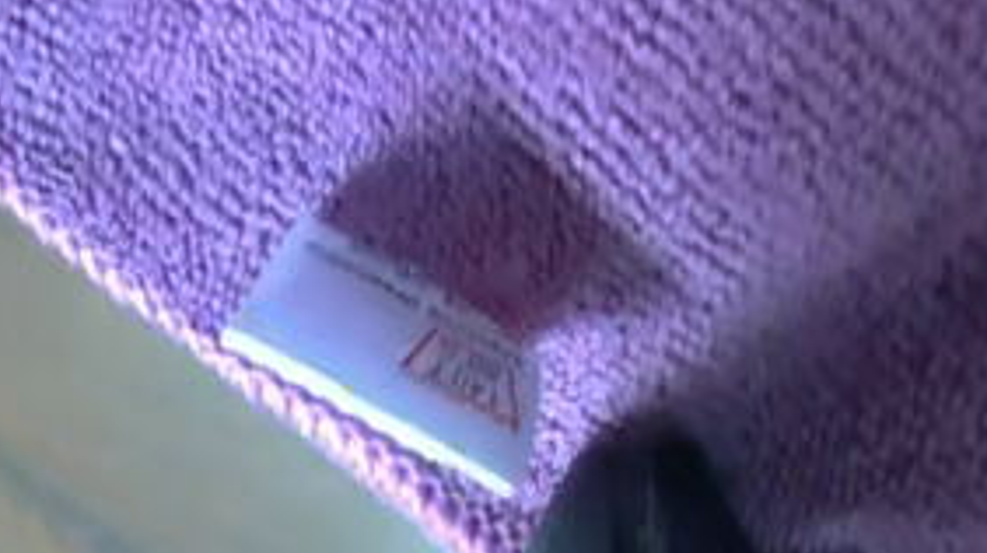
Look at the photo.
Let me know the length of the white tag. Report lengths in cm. 2.5 cm
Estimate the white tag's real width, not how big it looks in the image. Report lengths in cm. 1.2 cm
